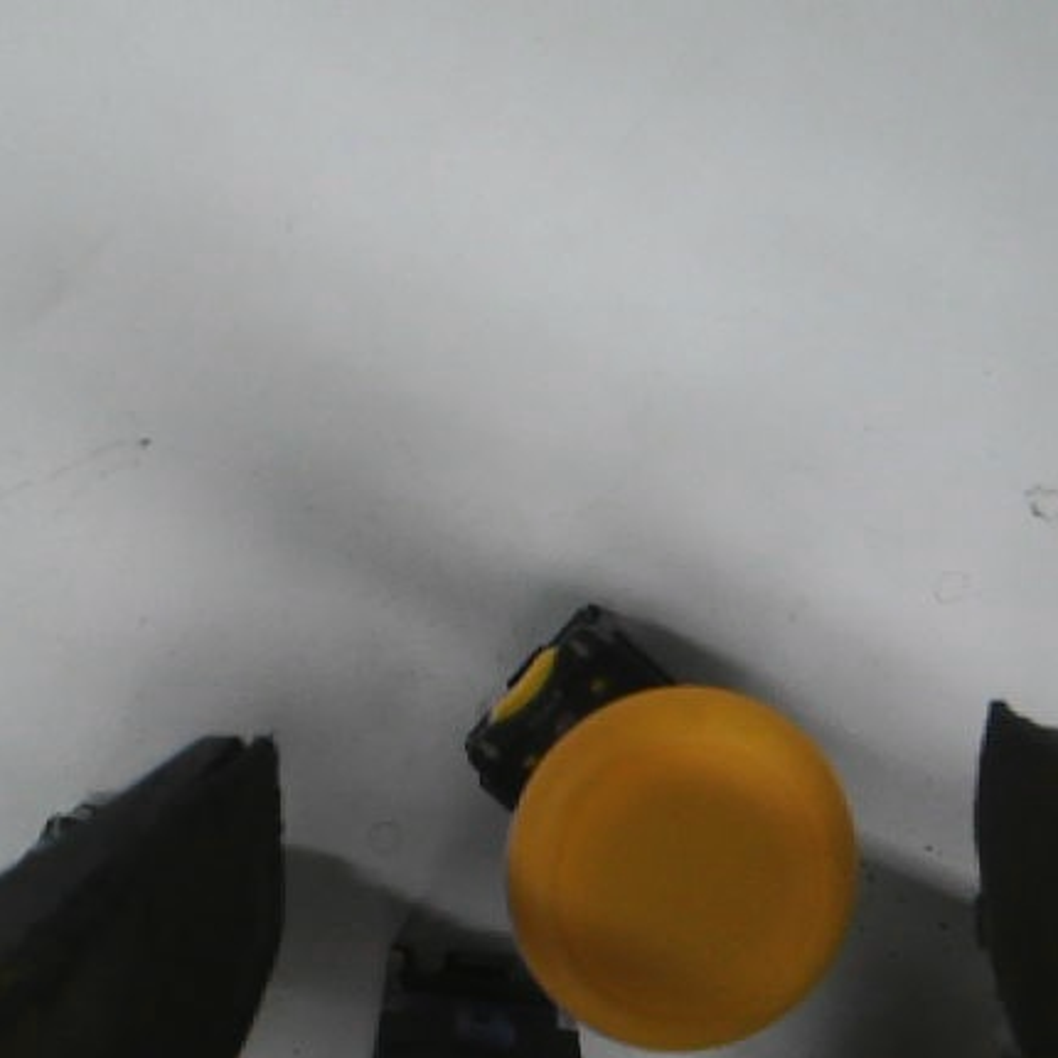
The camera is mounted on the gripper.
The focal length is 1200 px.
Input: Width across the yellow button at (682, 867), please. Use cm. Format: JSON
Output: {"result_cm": 3.9}
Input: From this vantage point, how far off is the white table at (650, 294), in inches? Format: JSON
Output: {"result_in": 8.0}
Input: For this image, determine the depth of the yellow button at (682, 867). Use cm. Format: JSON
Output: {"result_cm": 13.0}
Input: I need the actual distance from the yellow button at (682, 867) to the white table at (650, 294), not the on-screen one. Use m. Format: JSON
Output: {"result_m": 0.106}
